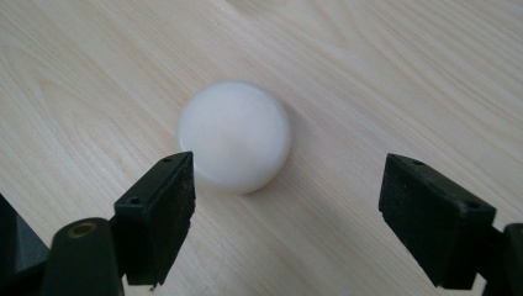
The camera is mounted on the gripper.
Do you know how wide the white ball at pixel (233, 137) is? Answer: 6.2 centimetres
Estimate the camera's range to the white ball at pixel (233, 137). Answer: 14.4 centimetres
